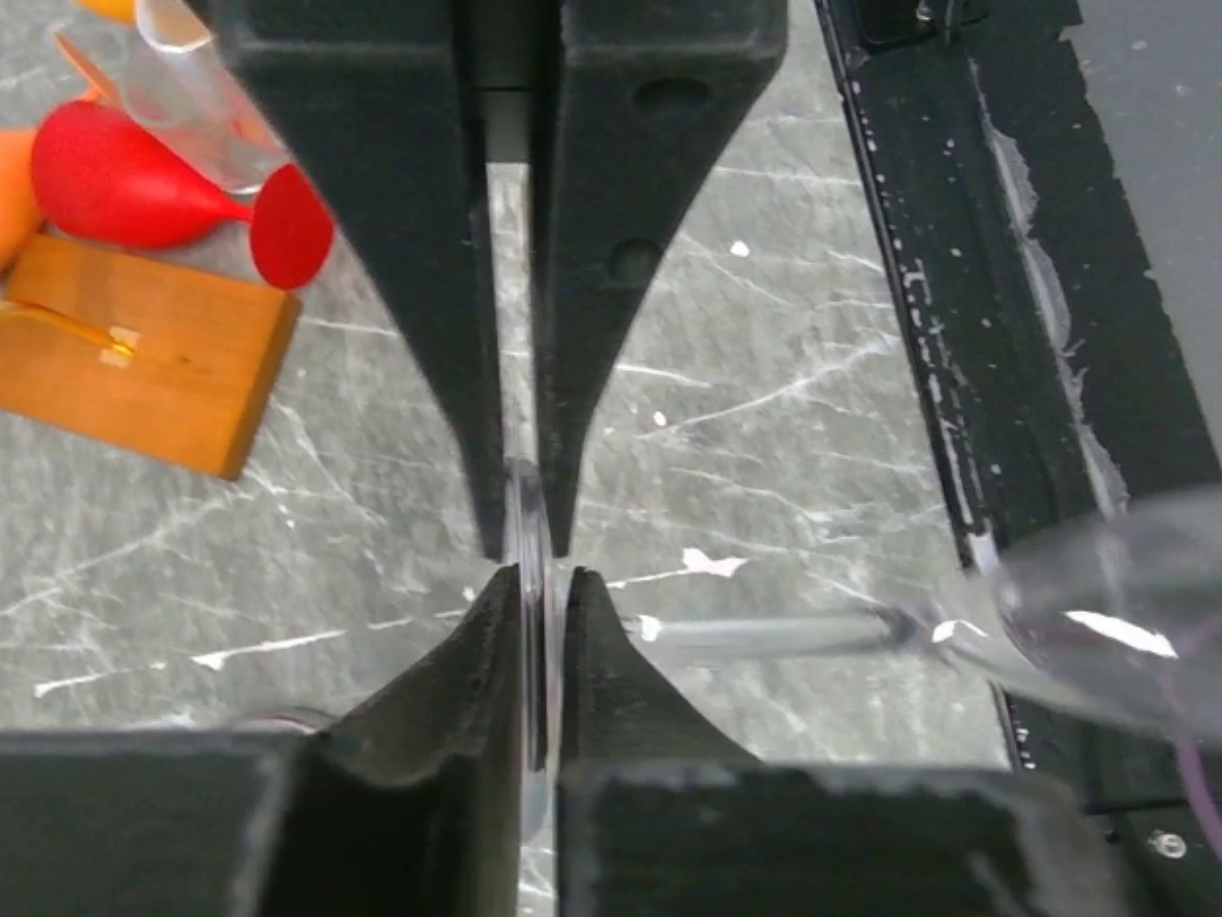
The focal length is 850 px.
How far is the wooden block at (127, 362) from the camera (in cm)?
54.3
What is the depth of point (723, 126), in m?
0.09
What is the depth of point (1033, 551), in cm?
40.9
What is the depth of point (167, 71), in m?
0.41
